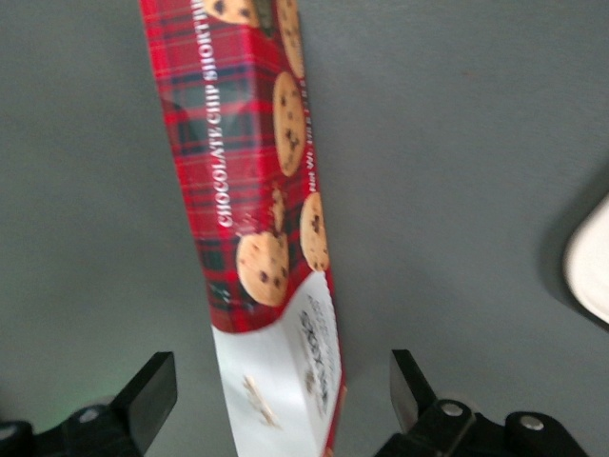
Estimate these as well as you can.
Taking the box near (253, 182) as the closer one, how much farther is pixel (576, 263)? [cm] 6.4
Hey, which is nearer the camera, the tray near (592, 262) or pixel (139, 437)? pixel (139, 437)
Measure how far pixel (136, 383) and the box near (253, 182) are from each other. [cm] 8.0
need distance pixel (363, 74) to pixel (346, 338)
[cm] 16.2
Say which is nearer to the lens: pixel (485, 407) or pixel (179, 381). pixel (485, 407)
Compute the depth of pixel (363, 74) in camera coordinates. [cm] 20.1
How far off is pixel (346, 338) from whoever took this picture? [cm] 24.4
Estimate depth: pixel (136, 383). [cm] 12.3
